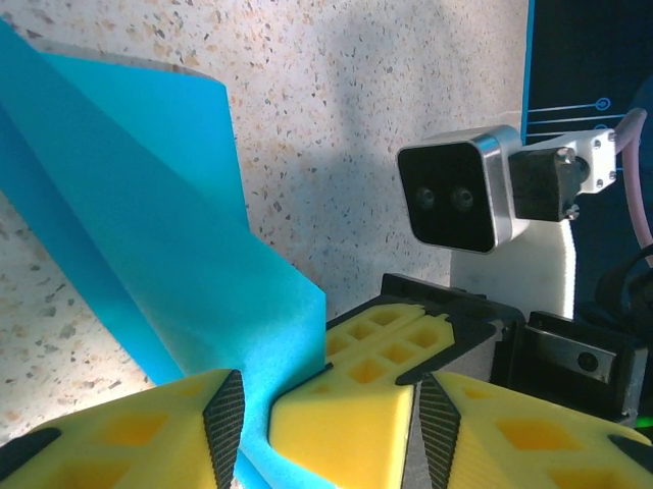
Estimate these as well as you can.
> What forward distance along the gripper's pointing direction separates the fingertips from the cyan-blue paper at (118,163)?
2.0 cm
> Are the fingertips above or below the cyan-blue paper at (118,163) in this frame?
below
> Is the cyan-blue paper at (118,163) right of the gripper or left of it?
left
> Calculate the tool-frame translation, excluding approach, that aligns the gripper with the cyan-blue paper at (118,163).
left by 4.9 cm / up by 4.8 cm
